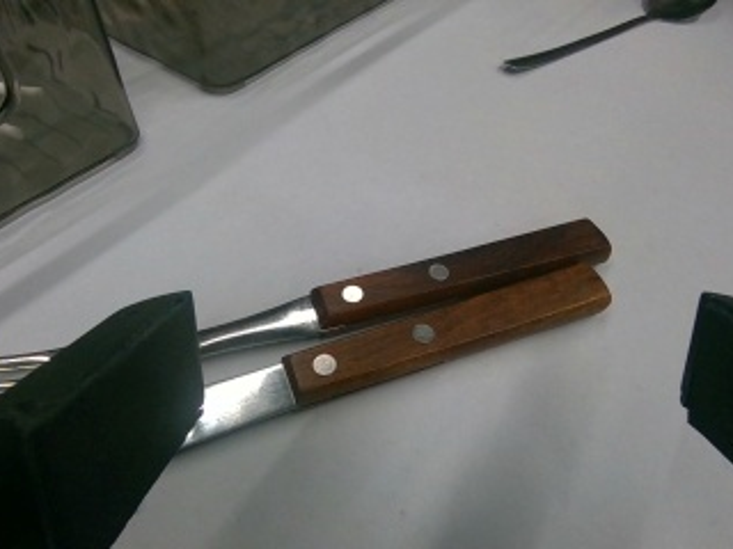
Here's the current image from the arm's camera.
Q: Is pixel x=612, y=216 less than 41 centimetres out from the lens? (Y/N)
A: Y
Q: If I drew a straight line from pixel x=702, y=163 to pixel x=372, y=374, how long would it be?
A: 18.2 centimetres
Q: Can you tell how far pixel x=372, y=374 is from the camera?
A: 12.9 centimetres
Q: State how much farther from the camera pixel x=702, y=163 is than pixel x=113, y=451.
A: 14.5 centimetres
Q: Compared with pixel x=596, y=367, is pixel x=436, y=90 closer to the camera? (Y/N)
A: N
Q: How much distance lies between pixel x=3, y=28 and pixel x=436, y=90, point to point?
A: 15.7 centimetres
